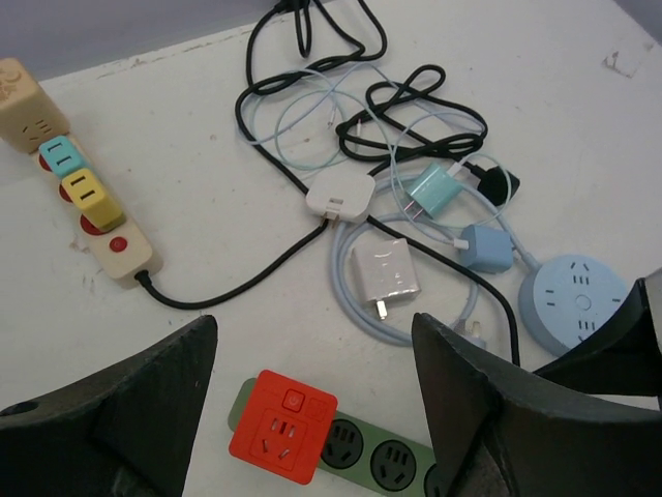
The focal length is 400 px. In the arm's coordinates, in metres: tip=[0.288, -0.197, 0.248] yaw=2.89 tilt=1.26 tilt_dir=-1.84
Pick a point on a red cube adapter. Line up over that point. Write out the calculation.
Red cube adapter: pixel (281, 434)
Spot straight below the gripper: (312, 384)
Gap right in the picture: about -0.020 m
Gap up in the picture: about -0.040 m
Picture right, in the arm's axes = (cos(yaw), sin(yaw)) = (cos(2.89), sin(2.89)) = (-0.969, 0.249)
Picture up, in the arm's axes = (-sin(yaw), cos(yaw)) = (-0.249, -0.969)
Move = gap right * picture right + gap up * picture up = -0.020 * (-0.969, 0.249) + (-0.040) * (-0.249, -0.969) = (0.029, 0.034) m
New position = tip + move = (0.288, -0.197) + (0.029, 0.034) = (0.317, -0.163) m
Distance to move = sqrt(0.029^2 + 0.034^2) = 0.045 m
Lined up to begin with (within 0.02 m)? 0.045 >= 0.02, so no
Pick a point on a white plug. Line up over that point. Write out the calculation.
White plug: pixel (341, 192)
Spot straight below the gripper: (312, 384)
Gap right in the picture: about 0.026 m
Gap up in the picture: about 0.184 m
Picture right, in the arm's axes = (cos(yaw), sin(yaw)) = (cos(2.89), sin(2.89)) = (-0.969, 0.249)
Picture up, in the arm's axes = (-sin(yaw), cos(yaw)) = (-0.249, -0.969)
Move = gap right * picture right + gap up * picture up = 0.026 * (-0.969, 0.249) + 0.184 * (-0.249, -0.969) = (-0.071, -0.172) m
New position = tip + move = (0.288, -0.197) + (-0.071, -0.172) = (0.217, -0.369) m
Distance to move = sqrt((-0.071)^2 + (-0.172)^2) = 0.186 m
Lined up to begin with (within 0.02 m)? 0.186 >= 0.02, so no
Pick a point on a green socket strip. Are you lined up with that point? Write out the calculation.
Green socket strip: pixel (359, 473)
Spot straight below the gripper: (312, 384)
Gap right in the picture: about 0.038 m
Gap up in the picture: about -0.070 m
Picture right, in the arm's axes = (cos(yaw), sin(yaw)) = (cos(2.89), sin(2.89)) = (-0.969, 0.249)
Picture up, in the arm's axes = (-sin(yaw), cos(yaw)) = (-0.249, -0.969)
Move = gap right * picture right + gap up * picture up = 0.038 * (-0.969, 0.249) + (-0.070) * (-0.249, -0.969) = (-0.019, 0.077) m
New position = tip + move = (0.288, -0.197) + (-0.019, 0.077) = (0.269, -0.120) m
Distance to move = sqrt((-0.019)^2 + 0.077^2) = 0.079 m
Lined up (within 0.02 m)? 0.079 >= 0.02, so no
